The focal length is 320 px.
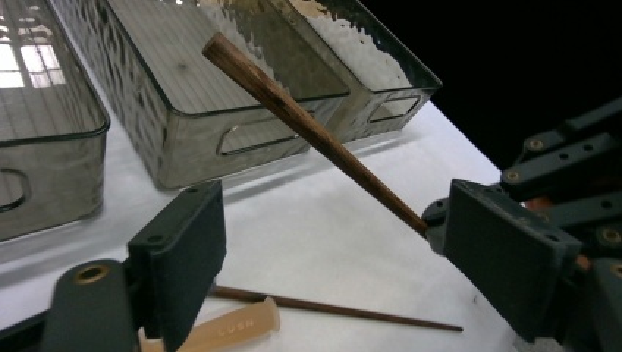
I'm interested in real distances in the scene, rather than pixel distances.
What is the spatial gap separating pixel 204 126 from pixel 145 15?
23.0 centimetres

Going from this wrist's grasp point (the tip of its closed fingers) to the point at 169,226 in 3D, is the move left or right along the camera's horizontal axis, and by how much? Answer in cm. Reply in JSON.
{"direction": "left", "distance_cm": 4.1}

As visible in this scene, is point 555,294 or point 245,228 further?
point 245,228

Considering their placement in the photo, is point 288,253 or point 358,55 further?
point 358,55

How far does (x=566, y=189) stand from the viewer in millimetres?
158

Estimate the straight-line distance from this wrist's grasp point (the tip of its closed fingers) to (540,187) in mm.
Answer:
109

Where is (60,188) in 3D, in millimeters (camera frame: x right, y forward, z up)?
(-123, 155, -6)

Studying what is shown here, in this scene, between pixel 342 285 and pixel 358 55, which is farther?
pixel 358 55

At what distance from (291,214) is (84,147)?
15.2cm

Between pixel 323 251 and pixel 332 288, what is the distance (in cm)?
2.9

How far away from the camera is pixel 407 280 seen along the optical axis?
0.272 m

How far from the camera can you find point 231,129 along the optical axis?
203 mm

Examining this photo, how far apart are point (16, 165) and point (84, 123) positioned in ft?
0.174

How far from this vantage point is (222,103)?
0.299 m

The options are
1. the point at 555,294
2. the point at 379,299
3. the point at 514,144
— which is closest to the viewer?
the point at 555,294

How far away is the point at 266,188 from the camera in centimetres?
26.5

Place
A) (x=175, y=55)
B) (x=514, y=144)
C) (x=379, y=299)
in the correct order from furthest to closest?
(x=514, y=144)
(x=175, y=55)
(x=379, y=299)

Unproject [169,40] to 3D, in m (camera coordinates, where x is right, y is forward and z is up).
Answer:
(-0.144, 0.322, 0.139)

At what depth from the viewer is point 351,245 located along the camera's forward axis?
268 mm

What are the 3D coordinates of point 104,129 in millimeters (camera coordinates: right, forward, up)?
(-93, 143, 21)

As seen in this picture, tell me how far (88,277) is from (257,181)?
0.204 meters

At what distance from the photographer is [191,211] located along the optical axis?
3.05 inches

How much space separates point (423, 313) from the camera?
258mm

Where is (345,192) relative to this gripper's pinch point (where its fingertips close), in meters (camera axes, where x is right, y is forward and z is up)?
(0.023, 0.190, -0.008)

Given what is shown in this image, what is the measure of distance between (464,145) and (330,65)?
11.23 inches

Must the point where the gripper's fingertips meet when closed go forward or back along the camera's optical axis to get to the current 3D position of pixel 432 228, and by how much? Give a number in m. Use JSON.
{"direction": "forward", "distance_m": 0.043}

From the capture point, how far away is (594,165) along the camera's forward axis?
0.481 feet
